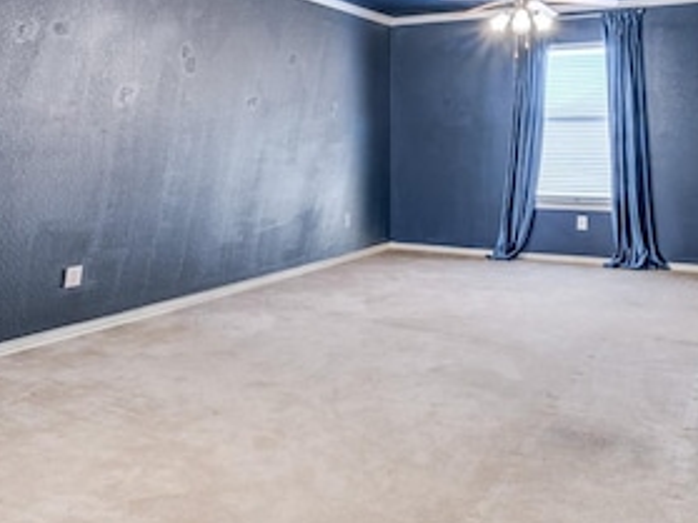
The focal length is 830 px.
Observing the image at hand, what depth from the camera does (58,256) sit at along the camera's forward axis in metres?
4.53

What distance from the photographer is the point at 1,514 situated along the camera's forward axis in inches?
96.3

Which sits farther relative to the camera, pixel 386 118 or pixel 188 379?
pixel 386 118

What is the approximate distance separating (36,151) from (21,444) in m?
1.86

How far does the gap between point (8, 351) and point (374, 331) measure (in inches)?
81.7

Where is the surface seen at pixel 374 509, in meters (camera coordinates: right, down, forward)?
(0.06, 0.74, 2.65)

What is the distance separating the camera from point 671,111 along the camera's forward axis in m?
7.71

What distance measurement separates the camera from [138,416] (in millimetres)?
3358

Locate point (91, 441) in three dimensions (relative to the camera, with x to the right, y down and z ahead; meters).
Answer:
(-0.96, 0.66, 3.05)

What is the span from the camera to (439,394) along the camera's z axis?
3843 millimetres

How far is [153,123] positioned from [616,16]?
15.0 feet

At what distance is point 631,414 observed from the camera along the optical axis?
12.1ft

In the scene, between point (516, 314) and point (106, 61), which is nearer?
point (106, 61)

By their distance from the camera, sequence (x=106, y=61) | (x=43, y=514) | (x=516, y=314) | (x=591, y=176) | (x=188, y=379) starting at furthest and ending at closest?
(x=591, y=176) → (x=516, y=314) → (x=106, y=61) → (x=188, y=379) → (x=43, y=514)

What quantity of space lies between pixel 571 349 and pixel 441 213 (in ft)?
13.1

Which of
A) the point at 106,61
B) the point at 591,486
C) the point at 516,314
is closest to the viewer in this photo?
the point at 591,486

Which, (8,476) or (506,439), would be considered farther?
(506,439)

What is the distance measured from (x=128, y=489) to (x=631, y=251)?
240 inches

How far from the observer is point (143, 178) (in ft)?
16.8

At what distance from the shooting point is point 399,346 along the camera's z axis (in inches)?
184

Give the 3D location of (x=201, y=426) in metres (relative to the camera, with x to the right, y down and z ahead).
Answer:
(-0.58, 0.64, 3.27)

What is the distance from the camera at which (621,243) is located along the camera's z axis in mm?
7884

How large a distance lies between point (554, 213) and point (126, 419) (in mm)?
5738
